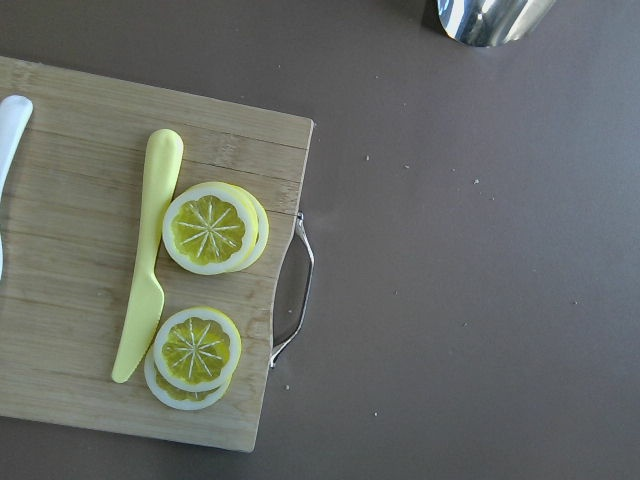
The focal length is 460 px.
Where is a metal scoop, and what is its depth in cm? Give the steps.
Position in the image: (490, 19)
Edges: (439, 23), (538, 23)
Apparent span = 538 − 439 = 99 px
True span ≈ 6.5 cm
Depth = focal length × true span ÷ apparent span = 460 × 6.5 ÷ 99 = 30.2 cm
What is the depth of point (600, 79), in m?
0.332
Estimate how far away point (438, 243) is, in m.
0.339
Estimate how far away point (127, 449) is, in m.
0.341
